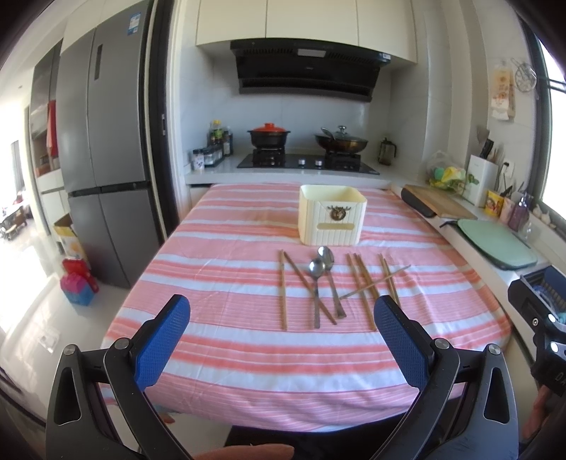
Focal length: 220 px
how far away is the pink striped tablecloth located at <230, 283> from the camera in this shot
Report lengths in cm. Around 43.3 cm
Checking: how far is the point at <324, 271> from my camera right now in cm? Around 47.0 cm
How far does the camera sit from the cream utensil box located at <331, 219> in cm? Around 52.3 cm
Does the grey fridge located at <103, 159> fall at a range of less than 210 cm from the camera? Yes
